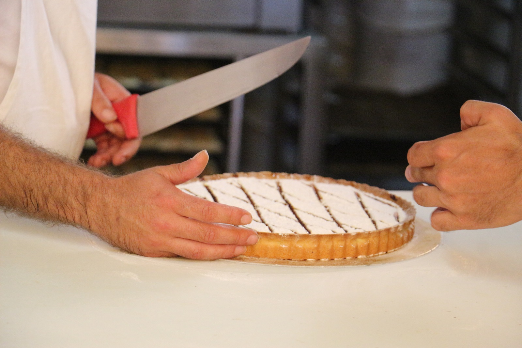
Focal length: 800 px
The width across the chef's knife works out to 46 millimeters.
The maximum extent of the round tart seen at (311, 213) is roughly 279 millimeters.
